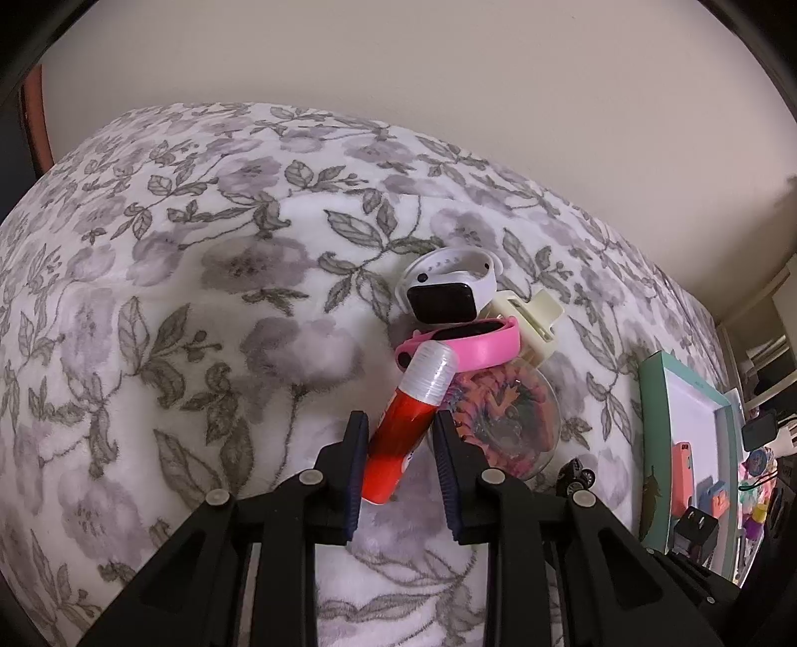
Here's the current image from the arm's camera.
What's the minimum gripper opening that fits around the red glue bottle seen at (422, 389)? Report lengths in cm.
1.7
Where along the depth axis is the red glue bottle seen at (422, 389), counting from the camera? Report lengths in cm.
11.2
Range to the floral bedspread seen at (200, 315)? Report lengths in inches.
6.0
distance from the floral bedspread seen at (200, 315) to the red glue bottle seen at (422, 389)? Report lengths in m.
0.135
